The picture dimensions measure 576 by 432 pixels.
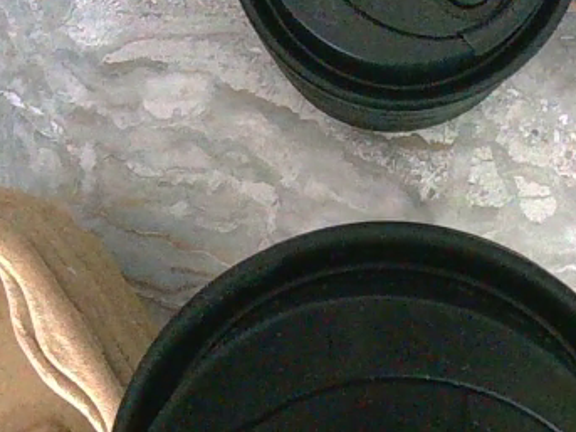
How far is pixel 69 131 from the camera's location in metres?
0.24

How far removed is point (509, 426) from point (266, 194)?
156 millimetres

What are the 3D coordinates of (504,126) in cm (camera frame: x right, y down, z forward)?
(7.1, -2.9, 21.3)

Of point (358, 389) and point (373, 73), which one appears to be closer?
point (358, 389)

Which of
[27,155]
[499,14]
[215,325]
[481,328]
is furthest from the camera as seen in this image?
[27,155]

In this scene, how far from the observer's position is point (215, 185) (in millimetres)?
230

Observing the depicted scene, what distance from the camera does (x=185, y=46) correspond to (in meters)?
0.23

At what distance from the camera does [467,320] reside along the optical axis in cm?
8.1

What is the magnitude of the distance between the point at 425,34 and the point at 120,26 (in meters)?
0.12

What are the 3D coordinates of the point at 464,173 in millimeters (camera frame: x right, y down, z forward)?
(59, -14, 215)

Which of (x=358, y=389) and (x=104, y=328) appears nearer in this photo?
(x=358, y=389)

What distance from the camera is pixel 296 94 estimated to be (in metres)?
0.23

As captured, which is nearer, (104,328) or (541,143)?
(104,328)

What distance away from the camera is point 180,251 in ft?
0.76

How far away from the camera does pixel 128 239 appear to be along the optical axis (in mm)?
235

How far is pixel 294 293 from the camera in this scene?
94 millimetres

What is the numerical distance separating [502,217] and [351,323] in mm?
144

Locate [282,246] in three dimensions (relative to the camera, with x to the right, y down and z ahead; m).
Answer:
(-0.001, 0.005, 0.100)

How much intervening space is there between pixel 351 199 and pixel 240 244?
1.61 inches

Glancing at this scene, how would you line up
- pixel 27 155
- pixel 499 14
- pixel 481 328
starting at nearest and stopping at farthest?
pixel 481 328 < pixel 499 14 < pixel 27 155

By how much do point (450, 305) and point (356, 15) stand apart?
9.3 centimetres

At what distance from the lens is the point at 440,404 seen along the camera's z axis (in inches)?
3.15
